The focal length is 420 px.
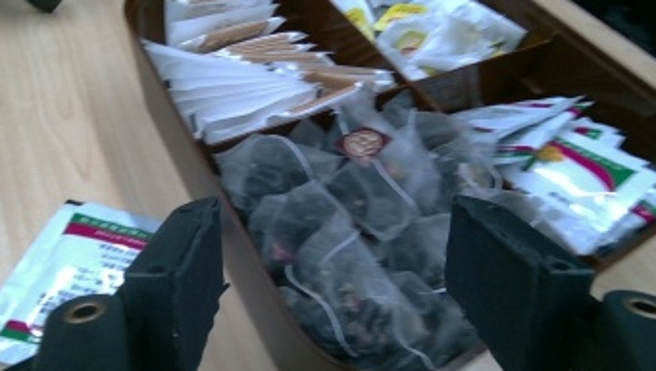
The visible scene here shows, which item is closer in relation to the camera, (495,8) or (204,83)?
(204,83)

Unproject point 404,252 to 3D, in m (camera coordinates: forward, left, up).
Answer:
(0.171, -0.031, -0.027)

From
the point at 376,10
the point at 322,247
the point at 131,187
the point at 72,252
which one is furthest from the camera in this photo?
the point at 376,10

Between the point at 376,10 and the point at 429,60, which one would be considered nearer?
the point at 429,60

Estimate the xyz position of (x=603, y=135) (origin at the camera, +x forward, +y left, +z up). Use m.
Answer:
(0.251, -0.157, 0.029)

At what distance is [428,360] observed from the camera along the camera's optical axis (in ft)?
0.454

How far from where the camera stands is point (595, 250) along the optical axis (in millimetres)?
200

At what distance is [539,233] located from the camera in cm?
8.4

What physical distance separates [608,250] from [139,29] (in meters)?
0.263

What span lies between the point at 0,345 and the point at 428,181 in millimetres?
194

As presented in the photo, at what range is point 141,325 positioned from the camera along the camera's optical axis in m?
0.066

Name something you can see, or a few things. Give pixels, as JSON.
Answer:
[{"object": "dark mesh tea bags", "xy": [353, 225]}]

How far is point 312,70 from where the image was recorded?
22.4 centimetres

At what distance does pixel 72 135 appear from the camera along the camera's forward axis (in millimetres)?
234

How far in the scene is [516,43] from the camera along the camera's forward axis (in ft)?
0.997

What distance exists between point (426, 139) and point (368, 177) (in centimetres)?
4.2

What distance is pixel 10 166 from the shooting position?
215mm

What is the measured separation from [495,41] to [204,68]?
208mm
